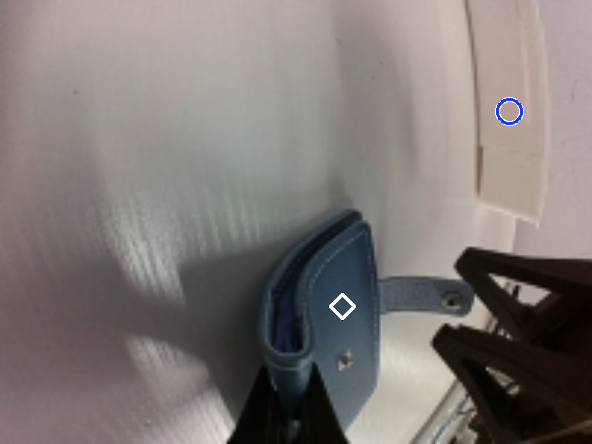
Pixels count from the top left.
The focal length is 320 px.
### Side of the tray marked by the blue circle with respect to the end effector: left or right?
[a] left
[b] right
b

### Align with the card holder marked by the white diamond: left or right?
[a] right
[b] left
a

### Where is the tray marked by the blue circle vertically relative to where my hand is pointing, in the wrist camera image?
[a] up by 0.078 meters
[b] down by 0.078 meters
a

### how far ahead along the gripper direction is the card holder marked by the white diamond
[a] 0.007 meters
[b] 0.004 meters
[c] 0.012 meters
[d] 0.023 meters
d

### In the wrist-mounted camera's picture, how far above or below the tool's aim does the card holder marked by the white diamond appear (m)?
Up by 0.012 meters

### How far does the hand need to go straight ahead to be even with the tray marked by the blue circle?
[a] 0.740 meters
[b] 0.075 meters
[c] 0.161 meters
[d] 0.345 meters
c

